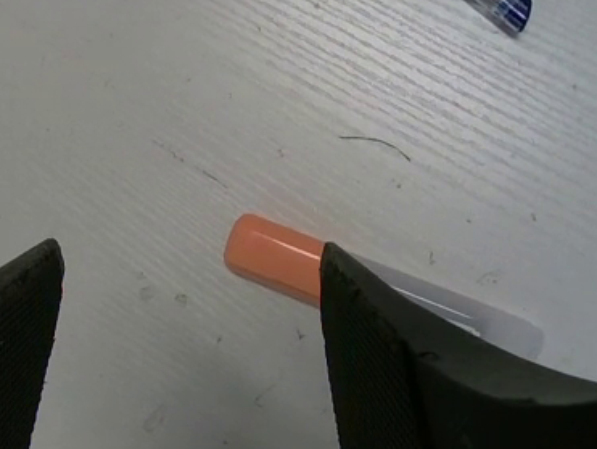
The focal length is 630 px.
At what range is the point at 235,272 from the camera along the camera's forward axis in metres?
0.252

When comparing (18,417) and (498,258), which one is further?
(498,258)

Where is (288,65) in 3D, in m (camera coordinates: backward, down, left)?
(-0.252, -0.064, 0.004)

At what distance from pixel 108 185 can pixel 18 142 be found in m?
0.048

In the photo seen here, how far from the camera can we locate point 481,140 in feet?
0.801

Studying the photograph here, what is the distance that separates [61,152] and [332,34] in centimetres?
12.5

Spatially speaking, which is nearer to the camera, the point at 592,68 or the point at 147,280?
the point at 592,68

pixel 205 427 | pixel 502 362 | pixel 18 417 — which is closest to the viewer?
pixel 502 362

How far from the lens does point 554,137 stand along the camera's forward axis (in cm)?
24.1

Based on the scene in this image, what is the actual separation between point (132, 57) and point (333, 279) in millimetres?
171

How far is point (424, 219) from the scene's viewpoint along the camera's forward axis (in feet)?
0.812

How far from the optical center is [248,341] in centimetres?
25.6

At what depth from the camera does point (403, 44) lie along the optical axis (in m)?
0.247

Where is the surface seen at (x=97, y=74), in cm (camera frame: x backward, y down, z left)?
(-26.2, -6.5, 8.7)

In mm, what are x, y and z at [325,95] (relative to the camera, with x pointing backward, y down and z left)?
(-251, -51, -10)

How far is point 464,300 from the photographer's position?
245 millimetres

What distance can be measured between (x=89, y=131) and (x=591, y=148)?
7.75 inches

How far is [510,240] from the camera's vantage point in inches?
9.61

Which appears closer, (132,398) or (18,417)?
(18,417)

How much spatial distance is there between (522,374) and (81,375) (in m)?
0.225

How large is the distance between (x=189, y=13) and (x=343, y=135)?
0.272 feet

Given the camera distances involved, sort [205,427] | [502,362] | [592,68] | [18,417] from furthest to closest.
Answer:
[205,427], [592,68], [18,417], [502,362]

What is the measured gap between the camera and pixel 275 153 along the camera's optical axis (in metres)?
0.253
